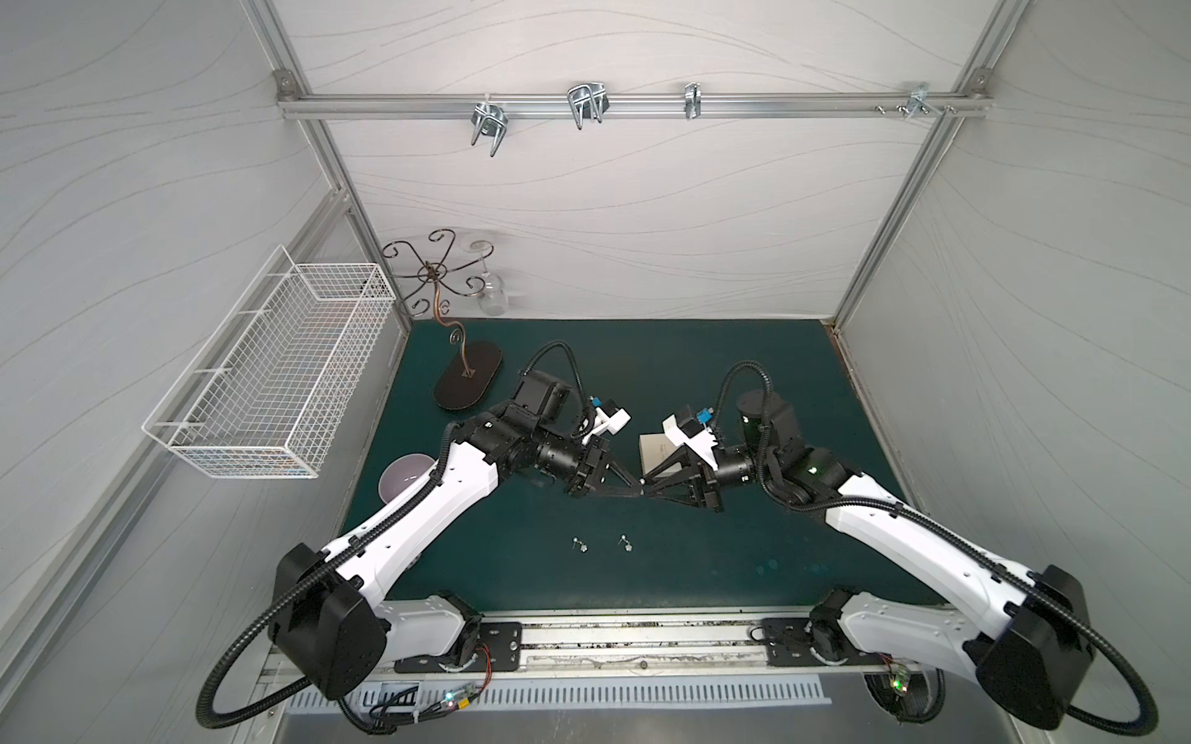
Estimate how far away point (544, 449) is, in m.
0.62
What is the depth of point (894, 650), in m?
0.58
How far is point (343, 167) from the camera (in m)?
0.92
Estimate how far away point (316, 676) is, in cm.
40.9
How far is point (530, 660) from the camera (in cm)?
73.9
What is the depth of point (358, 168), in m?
0.93
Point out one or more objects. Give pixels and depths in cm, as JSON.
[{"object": "white wire basket", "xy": [265, 397], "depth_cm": 69.2}, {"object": "aluminium crossbar rail", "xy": [289, 105], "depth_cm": 78.3}, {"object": "black metal jewelry stand", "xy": [457, 390], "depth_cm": 107.3}, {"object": "white vented cable duct", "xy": [372, 695], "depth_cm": 70.9}, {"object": "clear glass cup", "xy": [492, 295], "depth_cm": 104.1}]
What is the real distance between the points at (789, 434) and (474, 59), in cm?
80.3
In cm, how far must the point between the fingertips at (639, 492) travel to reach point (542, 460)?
14.7
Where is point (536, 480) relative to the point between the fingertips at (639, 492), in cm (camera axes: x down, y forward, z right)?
-2.8, -4.0, -14.2
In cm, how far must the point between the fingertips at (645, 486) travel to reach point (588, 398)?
15.6
